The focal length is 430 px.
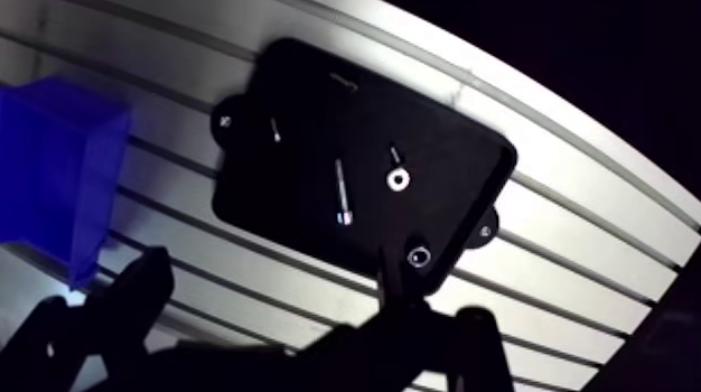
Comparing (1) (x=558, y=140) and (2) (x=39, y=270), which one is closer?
(1) (x=558, y=140)

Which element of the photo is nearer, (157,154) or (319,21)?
(319,21)

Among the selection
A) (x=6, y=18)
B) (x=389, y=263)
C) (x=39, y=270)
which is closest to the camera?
(x=389, y=263)

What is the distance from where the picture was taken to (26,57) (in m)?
0.29

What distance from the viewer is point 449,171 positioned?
0.33 meters

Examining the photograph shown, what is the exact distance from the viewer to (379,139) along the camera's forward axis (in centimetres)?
31.6

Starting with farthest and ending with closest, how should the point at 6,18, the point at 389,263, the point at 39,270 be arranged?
the point at 39,270 > the point at 6,18 > the point at 389,263

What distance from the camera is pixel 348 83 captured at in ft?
0.96

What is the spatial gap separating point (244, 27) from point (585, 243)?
1.123 feet

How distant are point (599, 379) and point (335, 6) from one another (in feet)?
6.83

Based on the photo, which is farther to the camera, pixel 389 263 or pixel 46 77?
pixel 46 77

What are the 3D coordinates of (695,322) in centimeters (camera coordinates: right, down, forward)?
(166.4, 59.1, 149.9)

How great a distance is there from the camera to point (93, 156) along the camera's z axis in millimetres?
263

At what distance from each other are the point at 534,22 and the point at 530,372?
2.551 ft

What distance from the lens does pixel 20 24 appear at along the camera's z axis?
276 mm

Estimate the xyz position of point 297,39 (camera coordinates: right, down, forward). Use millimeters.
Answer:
(-37, -109, 285)

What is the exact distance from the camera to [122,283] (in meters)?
0.13

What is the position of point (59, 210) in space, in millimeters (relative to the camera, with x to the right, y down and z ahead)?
(-281, 12, 346)

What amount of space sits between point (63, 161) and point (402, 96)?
302 millimetres

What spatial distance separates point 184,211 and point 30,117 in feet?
0.54

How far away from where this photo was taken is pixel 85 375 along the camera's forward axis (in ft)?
1.42

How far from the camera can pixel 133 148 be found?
1.072ft

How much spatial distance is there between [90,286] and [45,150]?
0.15 meters
